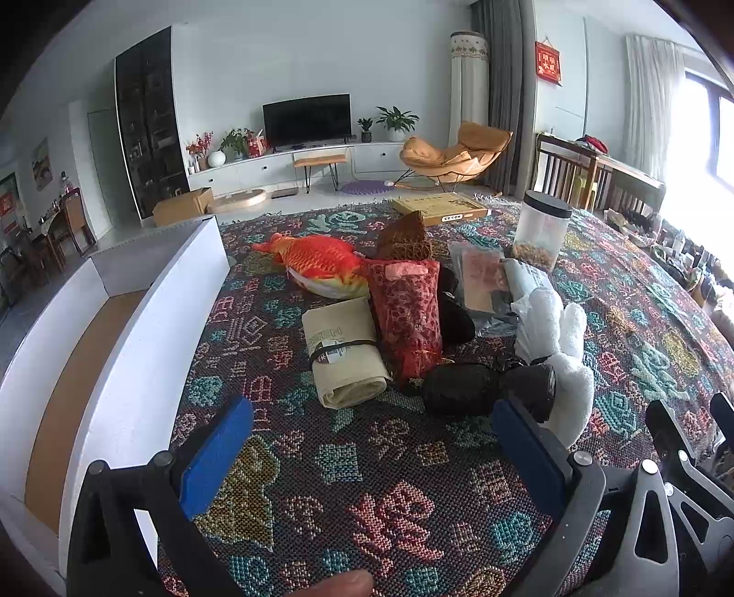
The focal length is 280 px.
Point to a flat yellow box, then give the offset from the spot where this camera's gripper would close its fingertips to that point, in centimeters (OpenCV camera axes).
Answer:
(441, 209), offset (14.6, -25.7, 41.7)

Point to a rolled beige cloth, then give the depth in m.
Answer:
(342,352), 0.245 m

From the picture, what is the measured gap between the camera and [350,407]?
24.2 cm

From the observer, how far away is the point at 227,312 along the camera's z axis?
0.345 metres

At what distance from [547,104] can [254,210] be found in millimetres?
2811

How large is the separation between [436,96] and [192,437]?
3272 mm

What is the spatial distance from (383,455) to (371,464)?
1.3 centimetres

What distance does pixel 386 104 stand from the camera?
227.2cm

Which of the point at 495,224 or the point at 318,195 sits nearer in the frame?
the point at 495,224

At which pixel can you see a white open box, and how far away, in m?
[138, 331], 0.183 m

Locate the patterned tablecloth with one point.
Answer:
(358, 464)

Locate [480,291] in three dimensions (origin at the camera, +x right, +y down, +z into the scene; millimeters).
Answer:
(140, -32, 345)

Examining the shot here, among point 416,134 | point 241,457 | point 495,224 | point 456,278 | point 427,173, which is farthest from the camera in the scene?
point 416,134

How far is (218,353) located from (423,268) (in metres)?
0.247

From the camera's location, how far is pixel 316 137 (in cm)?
239.7

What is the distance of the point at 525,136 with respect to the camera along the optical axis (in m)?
1.900

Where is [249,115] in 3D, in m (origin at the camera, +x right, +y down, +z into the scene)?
(-1.227, -2.029, 2.144)

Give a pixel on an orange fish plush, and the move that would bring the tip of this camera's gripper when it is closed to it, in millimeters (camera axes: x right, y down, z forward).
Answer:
(321, 264), offset (-62, -100, 222)

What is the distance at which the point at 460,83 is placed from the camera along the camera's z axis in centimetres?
196.9

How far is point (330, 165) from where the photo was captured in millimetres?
2437

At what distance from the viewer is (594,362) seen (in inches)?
10.13

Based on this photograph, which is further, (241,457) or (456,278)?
(456,278)

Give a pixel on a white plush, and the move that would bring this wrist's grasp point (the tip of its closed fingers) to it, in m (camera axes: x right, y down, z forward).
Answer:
[567,363], offset (0.155, 0.002, 0.052)
